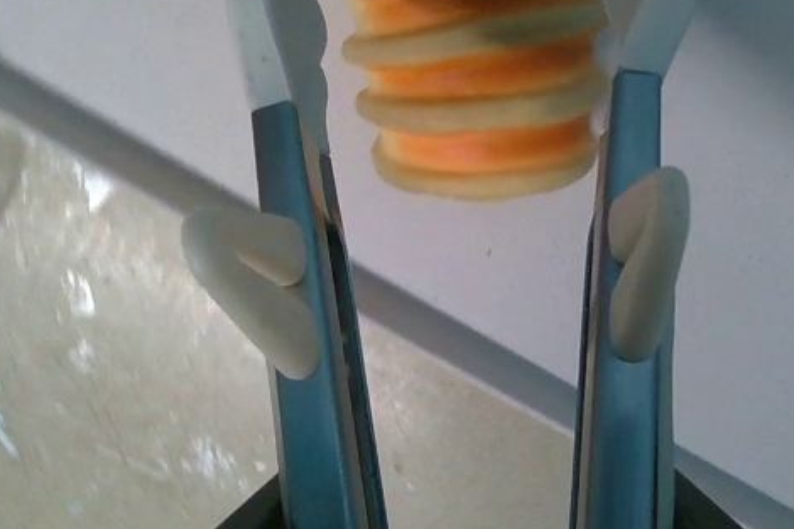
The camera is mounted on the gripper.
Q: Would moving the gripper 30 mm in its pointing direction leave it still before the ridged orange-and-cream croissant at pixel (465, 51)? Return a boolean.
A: True
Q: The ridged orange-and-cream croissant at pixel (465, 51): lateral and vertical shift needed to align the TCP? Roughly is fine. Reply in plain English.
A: Roughly 2 mm to the left and 52 mm up.
